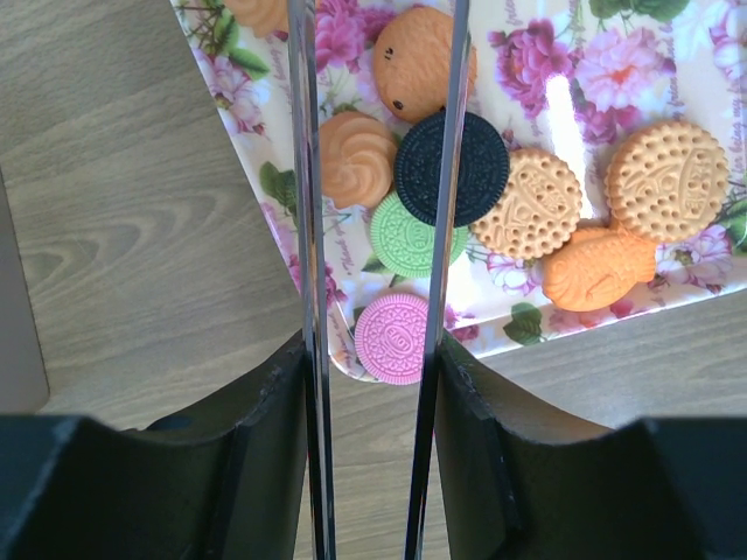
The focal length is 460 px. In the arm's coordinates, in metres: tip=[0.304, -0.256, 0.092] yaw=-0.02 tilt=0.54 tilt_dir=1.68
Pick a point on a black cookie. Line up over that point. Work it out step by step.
Black cookie: at (483, 162)
Going straight down, the gripper lands at: (384, 271)
Gap right in the picture ≈ 0.040 m
Gap up in the picture ≈ 0.052 m
Picture right, in the arm's axes = (cos(yaw), sin(yaw)) = (cos(-0.02), sin(-0.02)) = (1.000, -0.020)
Picture up, in the arm's axes = (-sin(yaw), cos(yaw)) = (0.020, 1.000)
Move = gap right * picture right + gap up * picture up = 0.040 * (1.000, -0.020) + 0.052 * (0.020, 1.000) = (0.041, 0.051) m
New position = tip + move = (0.304, -0.256) + (0.041, 0.051) = (0.345, -0.205) m
Distance to move = sqrt(0.041^2 + 0.051^2) = 0.065 m
Lined up to begin with (within 0.02 m)? 0.065 >= 0.02, so no
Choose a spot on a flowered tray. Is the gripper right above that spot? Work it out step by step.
Flowered tray: at (634, 63)
Going straight down, the gripper lands at: (384, 271)
Gap right in the picture ≈ 0.100 m
Gap up in the picture ≈ 0.088 m
Picture right, in the arm's axes = (cos(yaw), sin(yaw)) = (cos(-0.02), sin(-0.02)) = (1.000, -0.020)
Picture up, in the arm's axes = (-sin(yaw), cos(yaw)) = (0.020, 1.000)
Move = gap right * picture right + gap up * picture up = 0.100 * (1.000, -0.020) + 0.088 * (0.020, 1.000) = (0.102, 0.086) m
New position = tip + move = (0.304, -0.256) + (0.102, 0.086) = (0.406, -0.170) m
Distance to move = sqrt(0.102^2 + 0.086^2) = 0.133 m
Lined up (within 0.02 m)? 0.133 >= 0.02, so no
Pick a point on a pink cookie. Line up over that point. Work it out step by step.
Pink cookie: at (390, 327)
Going straight down, the gripper lands at: (384, 271)
Gap right in the picture ≈ 0.003 m
Gap up in the picture ≈ -0.027 m
Picture right, in the arm's axes = (cos(yaw), sin(yaw)) = (cos(-0.02), sin(-0.02)) = (1.000, -0.020)
Picture up, in the arm's axes = (-sin(yaw), cos(yaw)) = (0.020, 1.000)
Move = gap right * picture right + gap up * picture up = 0.003 * (1.000, -0.020) + (-0.027) * (0.020, 1.000) = (0.002, -0.027) m
New position = tip + move = (0.304, -0.256) + (0.002, -0.027) = (0.306, -0.283) m
Distance to move = sqrt(0.002^2 + (-0.027)^2) = 0.027 m
Lined up to begin with (within 0.02 m)? 0.027 >= 0.02, so no
